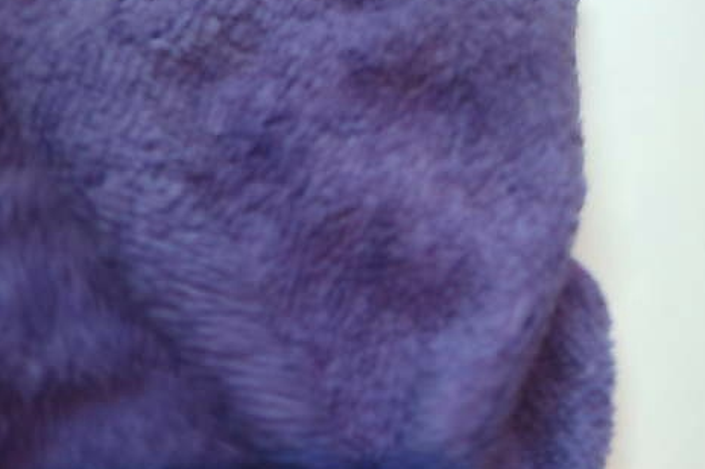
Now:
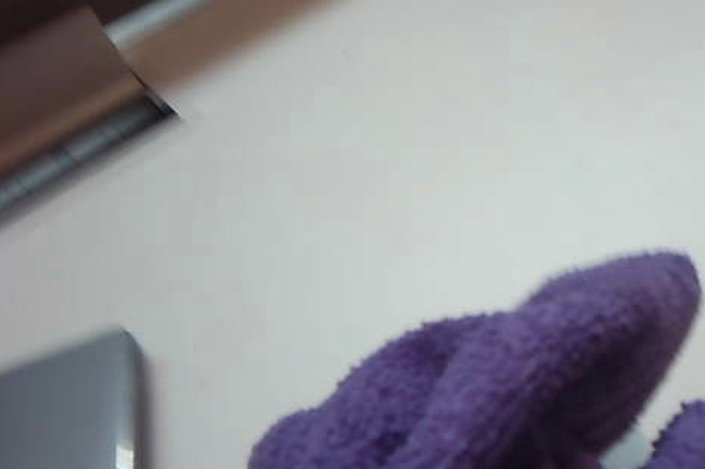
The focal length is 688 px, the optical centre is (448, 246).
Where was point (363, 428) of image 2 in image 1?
moved
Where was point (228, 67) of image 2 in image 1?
out of view
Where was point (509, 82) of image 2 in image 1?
out of view
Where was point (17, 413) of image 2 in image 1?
out of view
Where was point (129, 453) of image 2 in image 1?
out of view
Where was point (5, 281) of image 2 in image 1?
out of view
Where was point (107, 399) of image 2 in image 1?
out of view
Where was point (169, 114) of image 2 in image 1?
out of view
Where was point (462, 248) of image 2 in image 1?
out of view
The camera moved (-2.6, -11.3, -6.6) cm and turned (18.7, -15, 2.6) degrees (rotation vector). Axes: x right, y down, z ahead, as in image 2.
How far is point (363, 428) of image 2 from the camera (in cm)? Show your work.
Match in image 1: it moved, so can't triangulate
Estimated depth ≈ 9.3 cm
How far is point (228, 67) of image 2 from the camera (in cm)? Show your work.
Match in image 1: out of view, so can't triangulate
Estimated depth ≈ 54.5 cm
